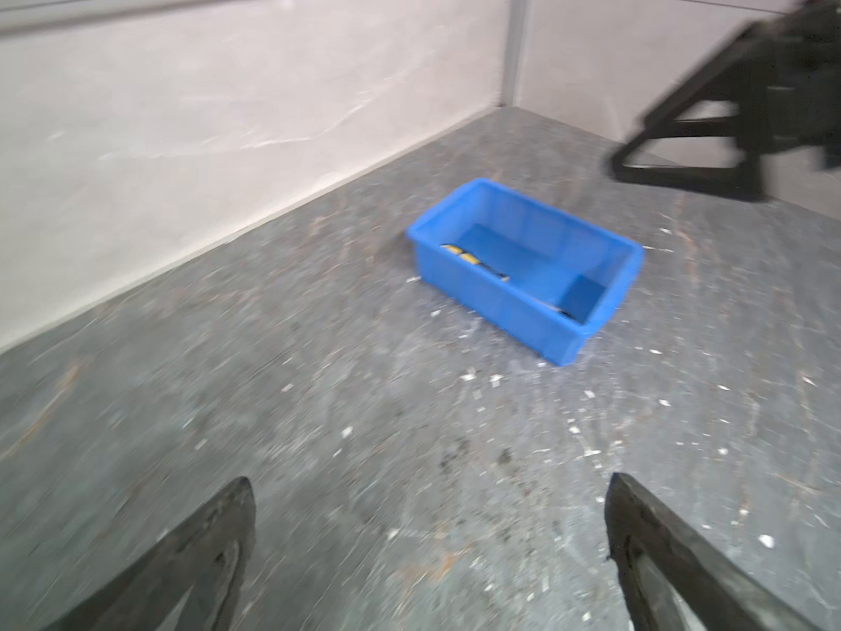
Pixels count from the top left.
**Question:** Which way should the end effector shift to line up with the blue bin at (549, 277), left or right? Answer in JSON.
**Answer:** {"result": "right"}

**Question:** Approach-axis distance from fingertips to the blue bin, please. (in inches) Answer in JSON.
**Answer:** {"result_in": 12.1}

